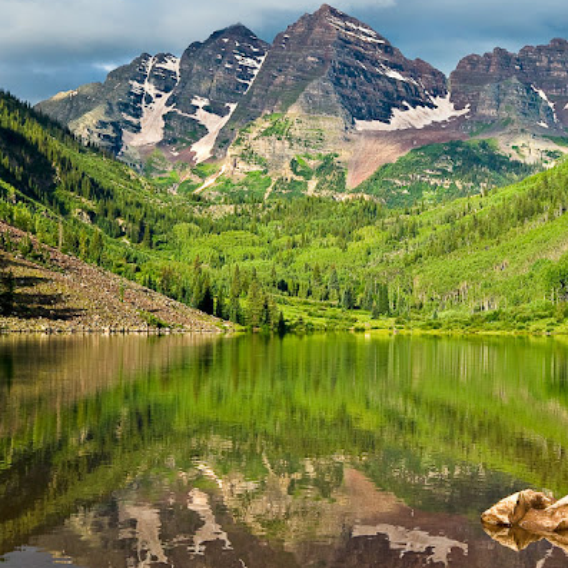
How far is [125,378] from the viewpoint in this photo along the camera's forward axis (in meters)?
80.8

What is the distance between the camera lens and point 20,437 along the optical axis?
142ft

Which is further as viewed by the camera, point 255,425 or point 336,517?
point 255,425

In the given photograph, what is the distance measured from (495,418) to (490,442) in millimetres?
10124

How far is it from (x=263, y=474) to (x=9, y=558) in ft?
47.3

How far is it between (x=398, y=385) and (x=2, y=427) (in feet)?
147

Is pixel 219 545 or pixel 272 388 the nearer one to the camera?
pixel 219 545

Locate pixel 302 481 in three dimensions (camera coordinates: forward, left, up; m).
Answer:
(34.05, -0.91, -9.45)

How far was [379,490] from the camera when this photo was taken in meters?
32.5

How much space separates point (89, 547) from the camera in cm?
2441

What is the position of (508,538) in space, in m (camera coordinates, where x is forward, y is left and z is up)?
(25.14, -8.08, -9.18)

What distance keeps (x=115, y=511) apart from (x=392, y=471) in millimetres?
14572

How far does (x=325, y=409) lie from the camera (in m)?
59.3

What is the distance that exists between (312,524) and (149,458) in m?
14.1

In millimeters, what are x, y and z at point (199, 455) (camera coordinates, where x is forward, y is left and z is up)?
(39638, 4600, -9485)

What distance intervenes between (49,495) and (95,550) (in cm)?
737

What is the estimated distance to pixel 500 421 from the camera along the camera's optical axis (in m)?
52.3

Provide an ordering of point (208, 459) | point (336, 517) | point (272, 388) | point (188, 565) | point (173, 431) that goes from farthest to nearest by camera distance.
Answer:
point (272, 388)
point (173, 431)
point (208, 459)
point (336, 517)
point (188, 565)

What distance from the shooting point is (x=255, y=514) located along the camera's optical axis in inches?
1111

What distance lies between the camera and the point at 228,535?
2540cm

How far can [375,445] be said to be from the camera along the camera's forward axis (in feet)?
143

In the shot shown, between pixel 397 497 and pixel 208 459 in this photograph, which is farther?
pixel 208 459

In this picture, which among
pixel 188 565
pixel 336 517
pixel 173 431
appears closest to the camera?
pixel 188 565
